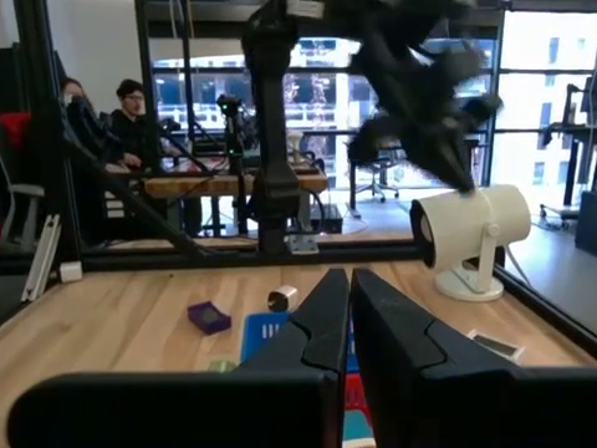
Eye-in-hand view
<question>Does the gap between the lens and point <549, 92> exceed 9 m? Write 1 for yes and 0 for no.</question>
<answer>0</answer>
<question>What's the depth of point <126, 66> in this frame?</question>
<answer>3.47 m</answer>
<question>Estimate how far from the lens point <144, 126> is.</question>
<answer>1.82 m</answer>
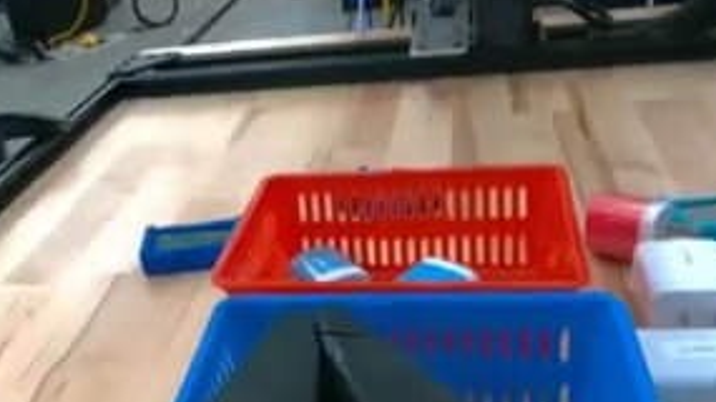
<question>Does the gap between the lens and point <146, 390> exceed 0.2 m? Write 1 for yes and 0 for no.</question>
<answer>1</answer>
<question>What's the depth of point <350, 262> in this frame?</question>
<answer>0.45 m</answer>
<question>Estimate how far from the lens point <91, 330> is.</question>
<answer>0.42 m</answer>
